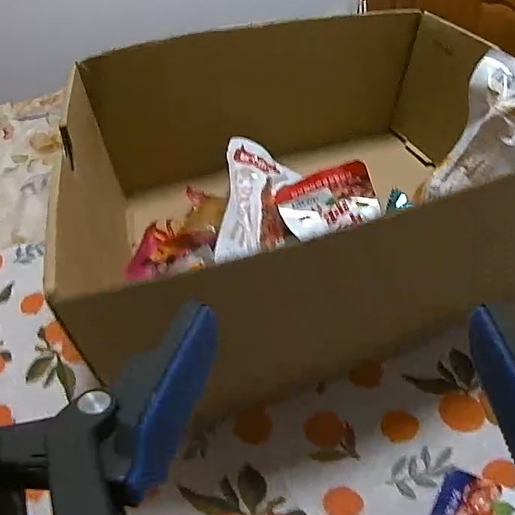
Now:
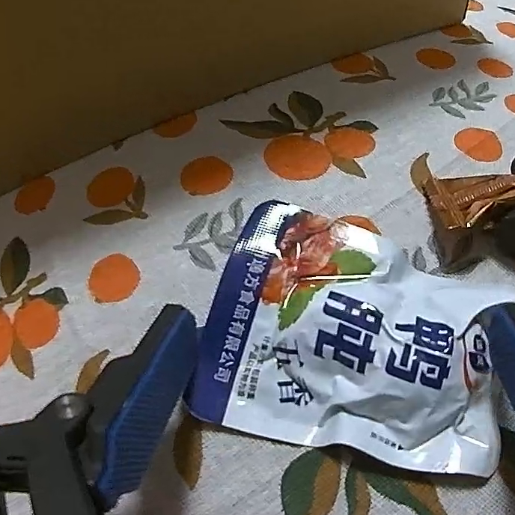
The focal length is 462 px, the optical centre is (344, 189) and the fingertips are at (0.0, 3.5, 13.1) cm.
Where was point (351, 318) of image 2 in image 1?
out of view
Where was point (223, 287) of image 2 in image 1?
out of view
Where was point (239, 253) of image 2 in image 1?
[438, 500]
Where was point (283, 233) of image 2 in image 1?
[462, 489]
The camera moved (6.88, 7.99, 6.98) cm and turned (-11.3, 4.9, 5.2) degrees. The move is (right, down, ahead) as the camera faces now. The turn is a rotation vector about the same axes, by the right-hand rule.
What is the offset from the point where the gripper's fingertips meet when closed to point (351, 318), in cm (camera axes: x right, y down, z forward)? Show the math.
In image 1: out of view, so can't triangulate
Depth by eye ≈ 10.9 cm
Right of the camera = (x - centre x) · depth / focal length = (351 - 344) · 10.9 / 462 = 0.2 cm
Down from the camera = (y - centre y) · depth / focal length = (318 - 189) · 10.9 / 462 = 3.0 cm
Offset = (right, down, depth) - fingertips = (0.2, 3.0, 10.9) - (0.0, 3.5, 13.1) = (0.2, -0.5, -2.2) cm
Between the fingers? yes
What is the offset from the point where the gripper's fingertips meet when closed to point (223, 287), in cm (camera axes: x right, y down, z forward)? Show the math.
In image 1: out of view, so can't triangulate
Depth by eye ≈ 11.8 cm
Right of the camera = (x - centre x) · depth / focal length = (223 - 344) · 11.8 / 462 = -3.1 cm
Down from the camera = (y - centre y) · depth / focal length = (287 - 189) · 11.8 / 462 = 2.5 cm
Offset = (right, down, depth) - fingertips = (-3.1, 2.5, 11.8) - (0.0, 3.5, 13.1) = (-3.1, -1.0, -1.3) cm
Between the fingers? maybe
